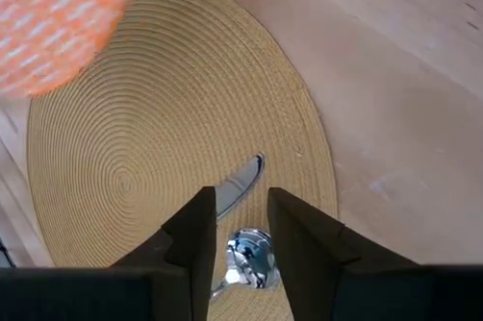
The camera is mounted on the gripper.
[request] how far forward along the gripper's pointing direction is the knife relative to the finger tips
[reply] 4.3 inches
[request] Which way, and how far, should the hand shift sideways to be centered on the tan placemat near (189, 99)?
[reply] left: 1.2 inches
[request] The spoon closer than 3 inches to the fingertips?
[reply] no
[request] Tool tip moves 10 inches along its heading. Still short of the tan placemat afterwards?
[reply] no
